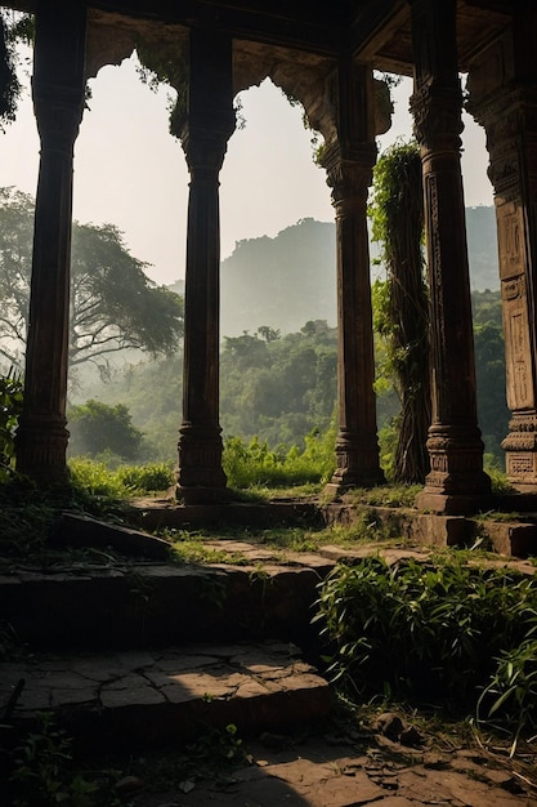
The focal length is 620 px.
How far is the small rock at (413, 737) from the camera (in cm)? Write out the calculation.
Edges: (398, 739), (424, 739)
True size: about 11.6 cm
Size in pixels = 424 - 398 = 26 px
Distance = focal length * true size / size in pixels = 620 * 11.6 / 26 = 276.6 cm
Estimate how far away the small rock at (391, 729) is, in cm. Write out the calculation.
Edges: (376, 719), (402, 733)
True size: about 14.0 cm
Size in pixels = sqrt((402 - 376)^2 + (733 - 719)^2) = 30 px
Distance = focal length * true size / size in pixels = 620 * 14.0 / 30 = 289.3 cm
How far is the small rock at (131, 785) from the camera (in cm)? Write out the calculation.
Edges: (115, 789), (142, 781)
True size: about 10.7 cm
Size in pixels = sqrt((142 - 115)^2 + (789 - 781)^2) = 28 px
Distance = focal length * true size / size in pixels = 620 * 10.7 / 28 = 236.9 cm
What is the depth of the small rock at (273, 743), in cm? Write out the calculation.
Edges: (258, 739), (288, 745)
True size: about 13.4 cm
Size in pixels = sqrt((288 - 258)^2 + (745 - 739)^2) = 31 px
Distance = focal length * true size / size in pixels = 620 * 13.4 / 31 = 268.0 cm
